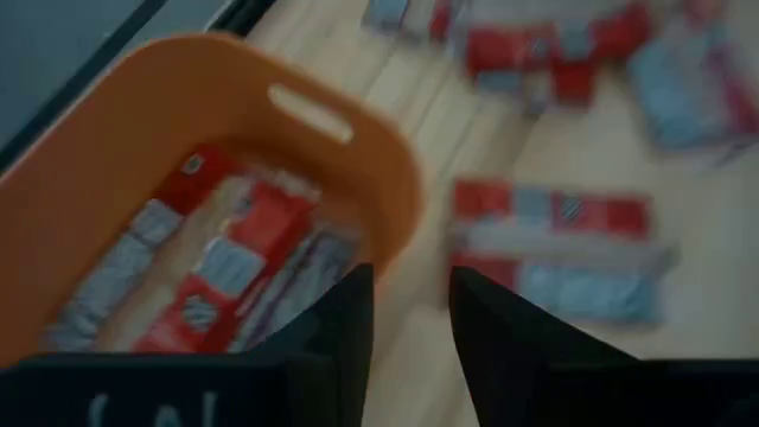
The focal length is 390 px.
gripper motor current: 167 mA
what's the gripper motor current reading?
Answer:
167 mA
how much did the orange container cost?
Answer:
can't tell from the photo
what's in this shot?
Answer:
A blurry wrist view with dark gripper fingers over a pale wooden surface, an orange container holding red and silvery packets on the left, and more similar packets lying loose on the right.
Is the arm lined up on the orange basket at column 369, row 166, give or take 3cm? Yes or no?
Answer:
Yes
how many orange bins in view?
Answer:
just one
